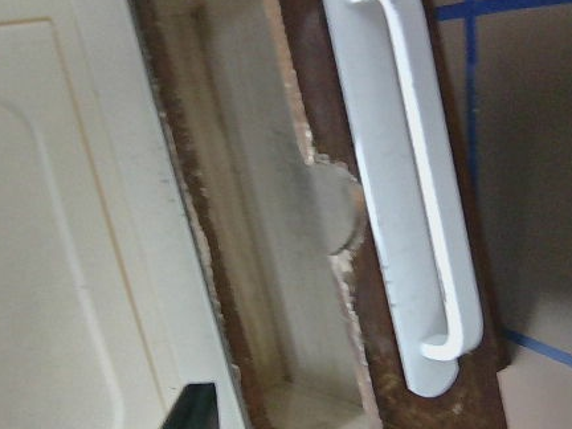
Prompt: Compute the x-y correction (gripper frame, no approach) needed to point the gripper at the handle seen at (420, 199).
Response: right by 12 millimetres, up by 32 millimetres

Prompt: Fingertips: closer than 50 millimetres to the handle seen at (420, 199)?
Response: no

